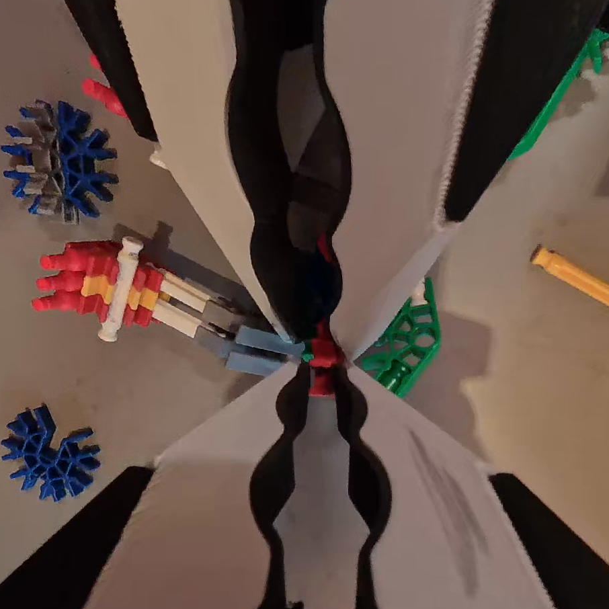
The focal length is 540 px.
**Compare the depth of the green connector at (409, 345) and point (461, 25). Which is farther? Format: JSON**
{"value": "green connector at (409, 345)"}

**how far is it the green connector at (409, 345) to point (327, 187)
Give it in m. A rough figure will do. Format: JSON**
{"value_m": 0.06}

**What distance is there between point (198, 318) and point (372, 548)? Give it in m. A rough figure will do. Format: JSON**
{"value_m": 0.13}

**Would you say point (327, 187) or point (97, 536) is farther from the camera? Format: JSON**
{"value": "point (327, 187)"}

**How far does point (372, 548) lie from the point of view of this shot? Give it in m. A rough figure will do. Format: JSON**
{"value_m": 0.07}

